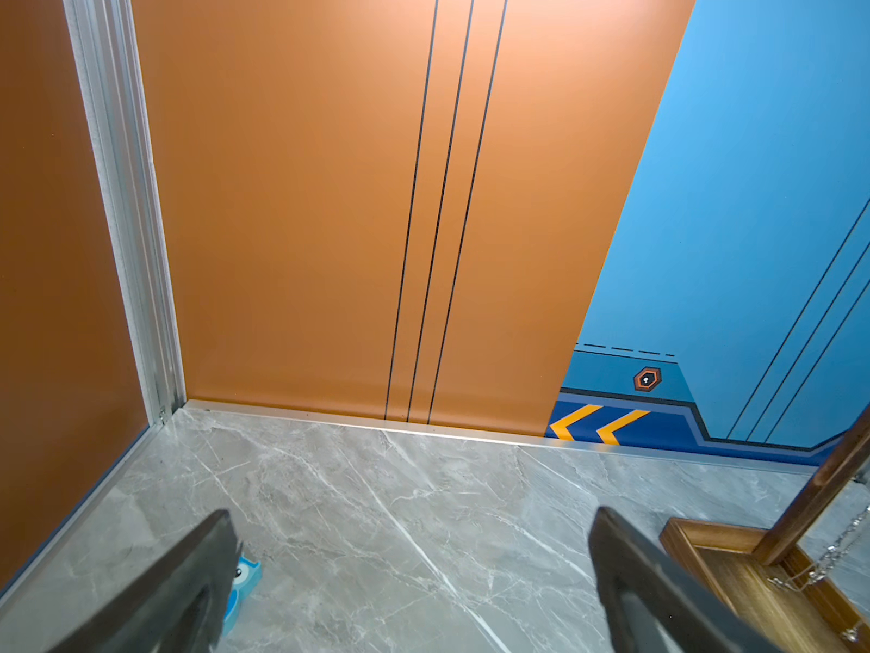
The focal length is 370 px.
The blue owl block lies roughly 33.6 cm from the fingertips.
